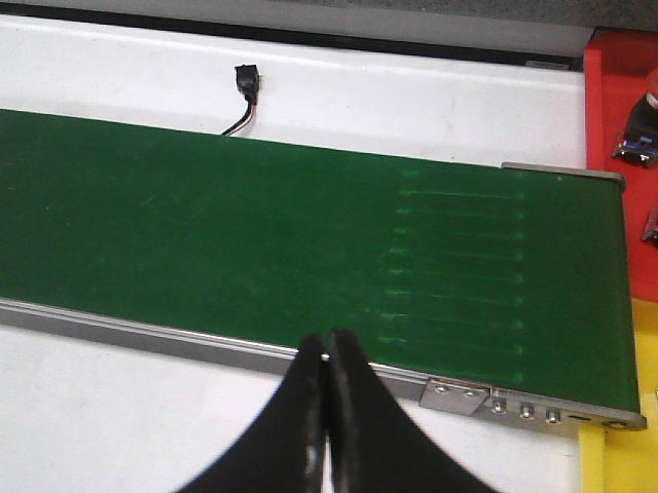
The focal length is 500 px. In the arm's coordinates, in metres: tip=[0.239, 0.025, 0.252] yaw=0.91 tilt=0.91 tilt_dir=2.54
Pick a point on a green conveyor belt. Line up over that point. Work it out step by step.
Green conveyor belt: pixel (476, 272)
Spot straight below the gripper: (365, 471)
Offset right in the image ~ 0.073 m
Offset up in the image ~ 0.108 m
Image right, in the arm's axes = (cos(yaw), sin(yaw)) = (cos(0.91), sin(0.91)) = (0.614, 0.790)
Image up, in the arm's axes = (-sin(yaw), cos(yaw)) = (-0.790, 0.614)
Move = offset right * image right + offset up * image up = 0.073 * (0.614, 0.790) + 0.108 * (-0.790, 0.614) = (-0.040, 0.124) m
Target = tip + move = (0.239, 0.025) + (-0.040, 0.124) = (0.199, 0.149) m
Distance to move = sqrt((-0.040)**2 + 0.124**2) = 0.130 m
Lined up to begin with (within 0.02 m)? 0.130 >= 0.02, so no
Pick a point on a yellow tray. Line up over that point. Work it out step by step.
Yellow tray: pixel (618, 459)
Spot straight below the gripper: (365, 471)
Offset right in the image ~ 0.154 m
Offset up in the image ~ 0.011 m
Image right, in the arm's axes = (cos(yaw), sin(yaw)) = (cos(0.91), sin(0.91)) = (0.614, 0.790)
Image up, in the arm's axes = (-sin(yaw), cos(yaw)) = (-0.790, 0.614)
Move = offset right * image right + offset up * image up = 0.154 * (0.614, 0.790) + 0.011 * (-0.790, 0.614) = (0.086, 0.128) m
Target = tip + move = (0.239, 0.025) + (0.086, 0.128) = (0.325, 0.153) m
Distance to move = sqrt(0.086**2 + 0.128**2) = 0.154 m
Lined up to begin with (within 0.02 m)? 0.154 >= 0.02, so no
